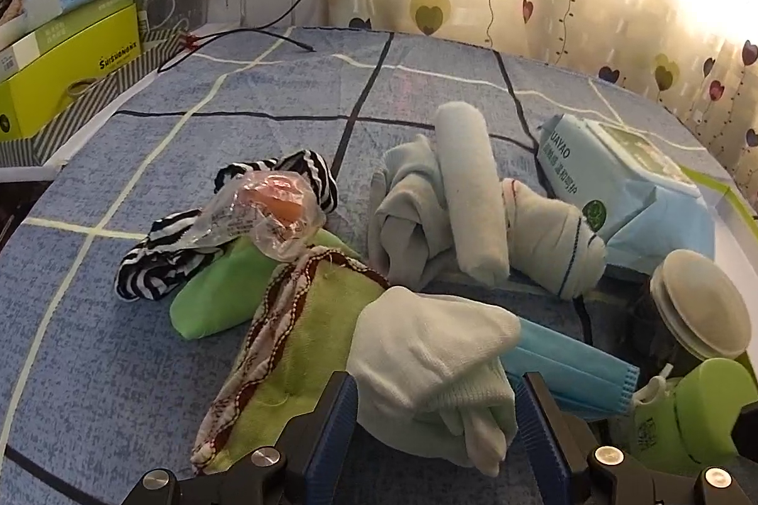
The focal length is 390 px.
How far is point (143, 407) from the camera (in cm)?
13.6
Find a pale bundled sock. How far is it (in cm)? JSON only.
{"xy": [552, 245], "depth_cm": 20.1}
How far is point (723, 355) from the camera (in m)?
0.145
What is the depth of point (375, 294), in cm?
17.0
